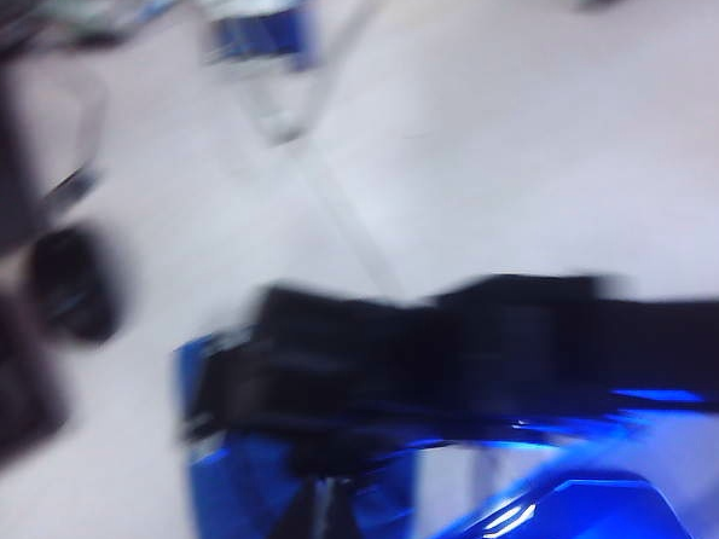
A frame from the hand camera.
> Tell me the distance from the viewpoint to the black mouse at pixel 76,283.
44.4cm
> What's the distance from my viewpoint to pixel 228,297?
46.8cm
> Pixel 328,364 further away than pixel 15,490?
No
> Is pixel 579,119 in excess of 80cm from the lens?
No
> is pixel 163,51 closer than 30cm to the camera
No
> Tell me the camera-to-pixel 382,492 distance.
34.9cm
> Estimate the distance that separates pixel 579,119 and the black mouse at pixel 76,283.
46.1cm
